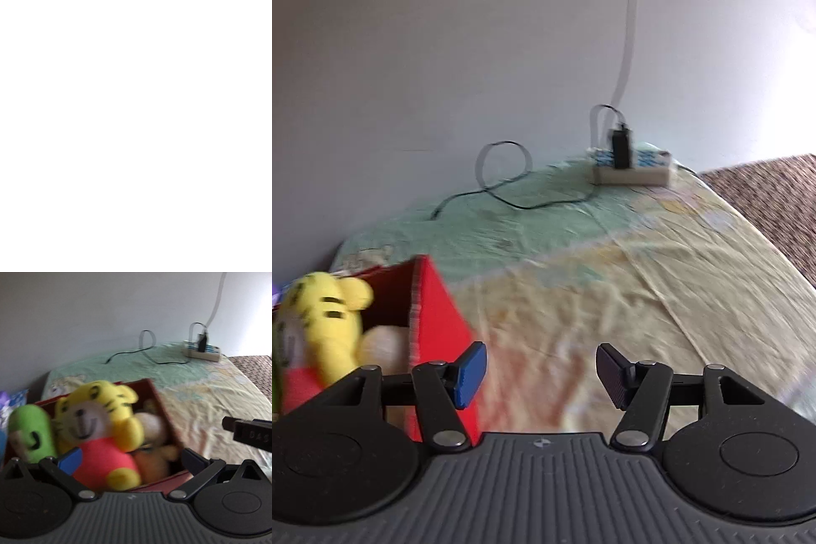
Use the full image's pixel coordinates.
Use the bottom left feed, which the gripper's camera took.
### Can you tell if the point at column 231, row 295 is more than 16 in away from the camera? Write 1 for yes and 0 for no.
1

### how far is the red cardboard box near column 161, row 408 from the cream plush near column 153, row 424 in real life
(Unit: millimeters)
36 mm

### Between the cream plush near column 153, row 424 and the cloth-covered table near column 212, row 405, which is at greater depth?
the cloth-covered table

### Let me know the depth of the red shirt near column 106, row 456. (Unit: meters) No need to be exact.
0.18 m

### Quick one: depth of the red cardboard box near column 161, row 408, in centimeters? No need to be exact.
24 cm

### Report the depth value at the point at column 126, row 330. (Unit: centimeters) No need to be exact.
58 cm

